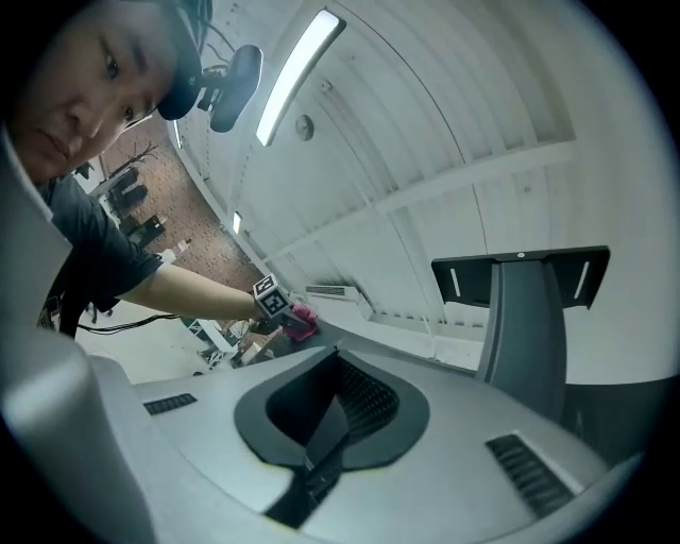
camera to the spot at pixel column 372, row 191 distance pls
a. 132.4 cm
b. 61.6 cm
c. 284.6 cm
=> a
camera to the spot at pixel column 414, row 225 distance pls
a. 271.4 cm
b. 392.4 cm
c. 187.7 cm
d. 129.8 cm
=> d
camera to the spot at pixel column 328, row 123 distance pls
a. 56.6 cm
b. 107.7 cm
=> b
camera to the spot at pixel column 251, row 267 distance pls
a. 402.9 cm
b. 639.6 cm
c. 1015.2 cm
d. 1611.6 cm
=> a
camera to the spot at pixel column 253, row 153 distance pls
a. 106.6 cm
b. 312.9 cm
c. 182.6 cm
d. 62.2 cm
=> c
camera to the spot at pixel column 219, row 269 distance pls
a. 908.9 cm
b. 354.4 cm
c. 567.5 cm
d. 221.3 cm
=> b
